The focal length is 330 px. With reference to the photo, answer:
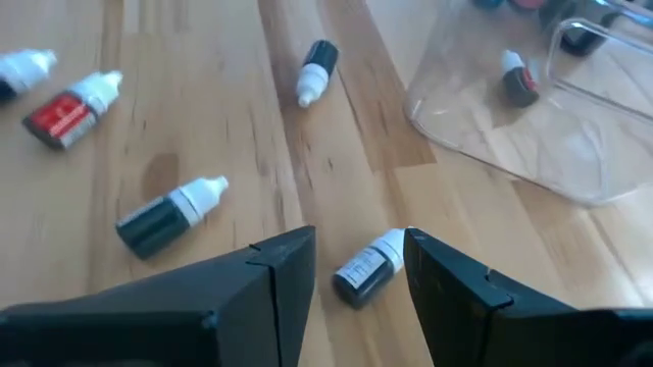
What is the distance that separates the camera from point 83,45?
0.195 metres

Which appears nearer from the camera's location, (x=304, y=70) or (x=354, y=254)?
(x=354, y=254)

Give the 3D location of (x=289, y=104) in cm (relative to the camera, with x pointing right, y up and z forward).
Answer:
(-2.6, 4.9, 20.2)

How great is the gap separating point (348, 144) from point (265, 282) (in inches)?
5.50

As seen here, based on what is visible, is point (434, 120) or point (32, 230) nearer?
point (32, 230)

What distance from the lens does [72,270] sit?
0.136m

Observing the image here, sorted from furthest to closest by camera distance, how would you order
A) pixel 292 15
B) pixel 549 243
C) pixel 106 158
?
1. pixel 292 15
2. pixel 549 243
3. pixel 106 158

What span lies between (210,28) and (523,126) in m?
0.227

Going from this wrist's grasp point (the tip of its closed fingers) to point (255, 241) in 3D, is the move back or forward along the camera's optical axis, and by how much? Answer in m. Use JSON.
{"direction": "forward", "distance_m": 0.047}

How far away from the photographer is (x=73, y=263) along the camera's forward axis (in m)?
0.138

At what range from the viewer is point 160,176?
0.536 ft

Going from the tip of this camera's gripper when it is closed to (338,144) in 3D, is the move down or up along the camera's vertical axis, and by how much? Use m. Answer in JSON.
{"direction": "up", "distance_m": 0.042}

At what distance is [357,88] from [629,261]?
193 millimetres

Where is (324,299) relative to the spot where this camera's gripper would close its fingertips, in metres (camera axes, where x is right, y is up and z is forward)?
(-0.014, -0.033, 0.040)

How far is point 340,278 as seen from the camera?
142 millimetres

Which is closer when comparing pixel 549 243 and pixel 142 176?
pixel 142 176

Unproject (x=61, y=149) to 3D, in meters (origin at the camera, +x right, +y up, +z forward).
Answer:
(-0.133, 0.017, 0.161)

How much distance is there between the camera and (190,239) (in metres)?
0.151

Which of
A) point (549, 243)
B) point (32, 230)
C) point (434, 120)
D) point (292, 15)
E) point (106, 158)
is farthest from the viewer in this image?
point (292, 15)

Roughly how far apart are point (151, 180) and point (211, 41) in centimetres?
10.8

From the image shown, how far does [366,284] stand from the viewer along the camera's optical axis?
0.139 meters

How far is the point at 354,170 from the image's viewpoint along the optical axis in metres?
0.187

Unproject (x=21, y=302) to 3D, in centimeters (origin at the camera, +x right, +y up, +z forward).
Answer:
(-12.1, -4.6, 12.8)

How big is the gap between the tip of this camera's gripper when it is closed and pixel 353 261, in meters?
0.039

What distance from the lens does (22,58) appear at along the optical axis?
0.542ft

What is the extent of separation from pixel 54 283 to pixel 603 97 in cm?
37.8

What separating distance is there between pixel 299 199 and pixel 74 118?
4.45 inches
